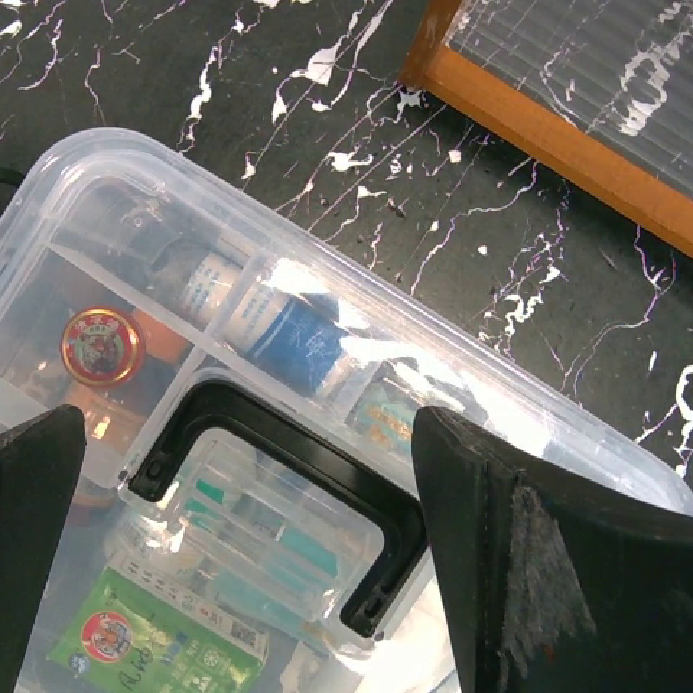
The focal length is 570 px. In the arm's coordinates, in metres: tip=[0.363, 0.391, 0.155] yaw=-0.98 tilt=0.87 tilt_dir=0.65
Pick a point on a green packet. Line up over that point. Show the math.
Green packet: pixel (143, 634)
Where the gripper would land: (249, 413)
Offset right in the image ≈ -0.030 m
Offset up in the image ≈ -0.065 m
Image right, in the arm's axes = (cos(yaw), sin(yaw)) = (cos(-0.98), sin(-0.98)) = (0.557, -0.830)
Image up, in the arm's axes = (-sin(yaw), cos(yaw)) = (0.830, 0.557)
Move = offset right × image right + offset up × image up = -0.030 × (0.557, -0.830) + (-0.065) × (0.830, 0.557) = (-0.071, -0.011) m
New position = tip + move = (0.363, 0.391) + (-0.071, -0.011) = (0.292, 0.380) m
Distance to move = √((-0.071)² + (-0.011)²) = 0.072 m
Lined up already (within 0.02 m)? 0.072 ≥ 0.02, so no
